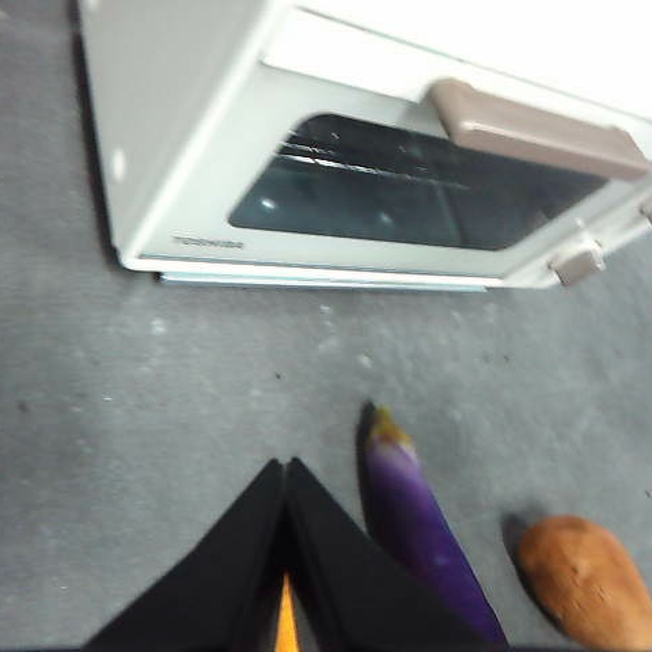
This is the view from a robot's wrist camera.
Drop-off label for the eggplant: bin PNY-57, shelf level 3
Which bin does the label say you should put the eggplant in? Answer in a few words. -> Bin PNY-57
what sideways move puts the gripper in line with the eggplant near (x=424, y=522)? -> 75 mm right or so.
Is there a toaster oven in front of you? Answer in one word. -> Yes
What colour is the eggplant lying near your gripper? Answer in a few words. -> Purple with a yellowish-green tip
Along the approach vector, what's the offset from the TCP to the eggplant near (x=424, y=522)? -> 176 mm or so.
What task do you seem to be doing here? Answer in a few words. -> Probably reaching to pick up vegetables
